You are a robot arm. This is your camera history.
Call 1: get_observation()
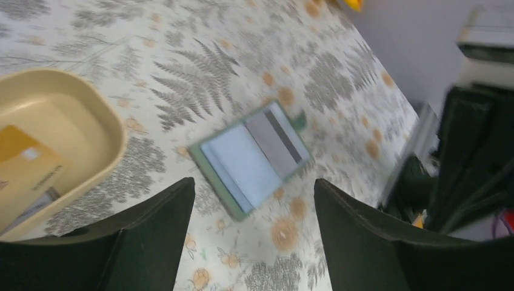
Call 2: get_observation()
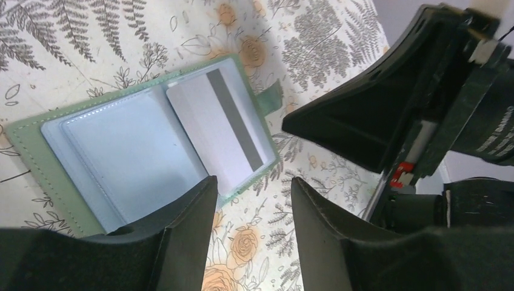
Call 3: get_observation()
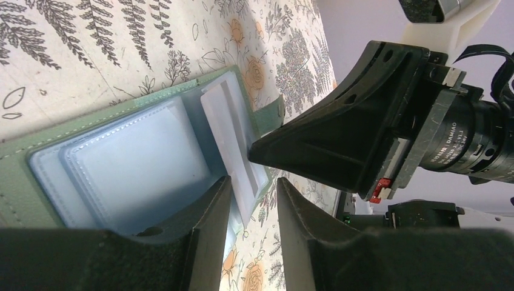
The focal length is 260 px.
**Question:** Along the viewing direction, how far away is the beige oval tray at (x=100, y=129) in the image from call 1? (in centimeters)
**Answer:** Its depth is about 24.9 cm.

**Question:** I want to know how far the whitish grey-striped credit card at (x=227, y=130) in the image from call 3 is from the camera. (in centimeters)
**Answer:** 16.5 cm from the camera.

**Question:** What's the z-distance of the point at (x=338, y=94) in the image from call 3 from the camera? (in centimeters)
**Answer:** Around 18.4 cm.

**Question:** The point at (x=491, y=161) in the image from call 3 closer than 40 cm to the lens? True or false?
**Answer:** True.

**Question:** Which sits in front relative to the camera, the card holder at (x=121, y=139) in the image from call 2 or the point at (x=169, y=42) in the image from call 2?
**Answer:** The card holder at (x=121, y=139) in the image from call 2.

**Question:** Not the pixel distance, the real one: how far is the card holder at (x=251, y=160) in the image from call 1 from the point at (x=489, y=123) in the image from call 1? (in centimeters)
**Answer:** ~22.6 cm

